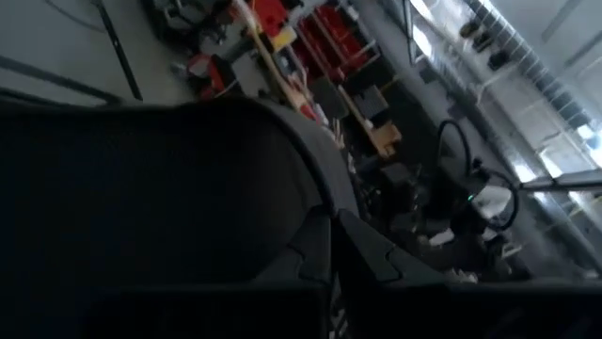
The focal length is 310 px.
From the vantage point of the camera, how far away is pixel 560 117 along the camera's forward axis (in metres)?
2.896

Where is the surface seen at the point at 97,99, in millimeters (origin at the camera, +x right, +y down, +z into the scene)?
(-1195, -426, 1750)

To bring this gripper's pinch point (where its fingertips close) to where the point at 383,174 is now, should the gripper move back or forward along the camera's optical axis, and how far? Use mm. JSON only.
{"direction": "forward", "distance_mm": 304}

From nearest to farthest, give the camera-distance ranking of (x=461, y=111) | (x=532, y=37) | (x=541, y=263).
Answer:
(x=532, y=37) < (x=541, y=263) < (x=461, y=111)

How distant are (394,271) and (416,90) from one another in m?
4.401

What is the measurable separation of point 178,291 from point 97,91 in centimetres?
218.0

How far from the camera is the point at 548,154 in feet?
10.718

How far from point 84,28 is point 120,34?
0.360m

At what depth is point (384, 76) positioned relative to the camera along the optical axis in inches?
160.87

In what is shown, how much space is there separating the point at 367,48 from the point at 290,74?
2.227 m

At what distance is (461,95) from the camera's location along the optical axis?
3968 mm

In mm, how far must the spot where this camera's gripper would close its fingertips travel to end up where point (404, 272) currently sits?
48

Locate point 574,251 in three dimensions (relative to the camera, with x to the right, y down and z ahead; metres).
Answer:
(3.077, 0.897, 3.421)

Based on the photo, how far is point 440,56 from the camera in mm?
4052

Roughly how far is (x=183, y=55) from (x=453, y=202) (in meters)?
3.332

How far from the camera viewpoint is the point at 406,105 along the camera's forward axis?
13.068 ft

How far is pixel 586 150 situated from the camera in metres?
2.732

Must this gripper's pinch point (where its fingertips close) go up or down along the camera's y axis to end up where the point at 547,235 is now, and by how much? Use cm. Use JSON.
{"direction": "down", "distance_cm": 71.9}

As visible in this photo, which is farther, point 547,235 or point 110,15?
point 547,235

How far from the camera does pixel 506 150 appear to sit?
12.368 ft

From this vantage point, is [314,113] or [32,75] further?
[314,113]

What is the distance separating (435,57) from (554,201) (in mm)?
2266

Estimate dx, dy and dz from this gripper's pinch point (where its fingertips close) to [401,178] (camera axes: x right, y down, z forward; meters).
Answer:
(0.118, -0.012, 0.289)

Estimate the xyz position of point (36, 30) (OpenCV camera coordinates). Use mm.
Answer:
(-1461, -778, 1651)

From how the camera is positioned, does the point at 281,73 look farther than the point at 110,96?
Yes

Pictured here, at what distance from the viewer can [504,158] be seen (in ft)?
12.583

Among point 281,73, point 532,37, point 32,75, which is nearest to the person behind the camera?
point 32,75
